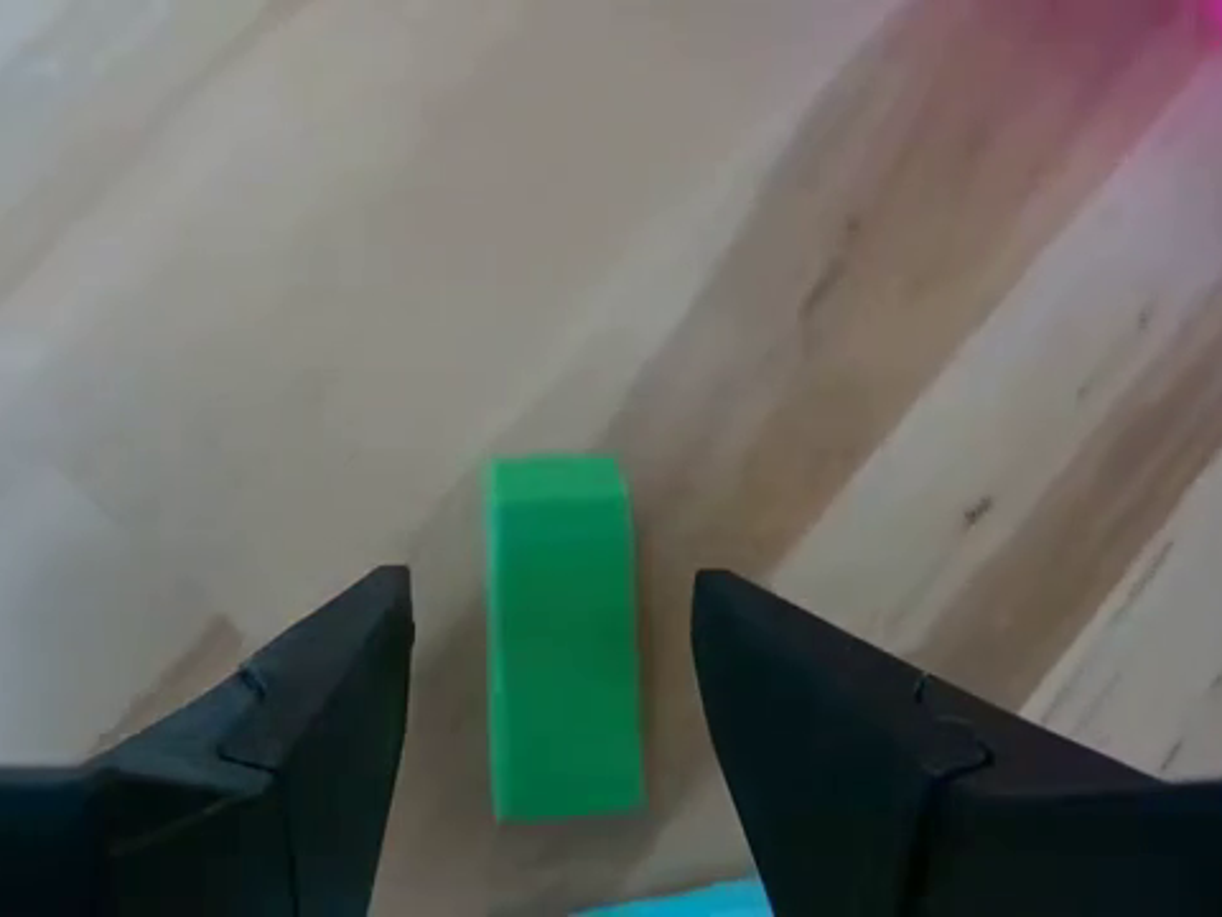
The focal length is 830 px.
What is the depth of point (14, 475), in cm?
11.0
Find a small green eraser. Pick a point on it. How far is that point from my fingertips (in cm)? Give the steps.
Where the fingertips would meet: at (568, 611), depth ≈ 11.0 cm
Small green eraser: at (568, 762), depth ≈ 11.3 cm
Forward = object depth - fingertip depth = 11.3 - 11.0 = 0.3 cm
Right of the fingertips ≈ 0.0 cm
Down from the fingertips ≈ 2.2 cm
Total distance = √(forward² + right² + down²) = √(0.3² + 0.0² + 2.2²) = 2.2 cm
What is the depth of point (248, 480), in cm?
11.3
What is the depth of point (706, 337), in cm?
12.2
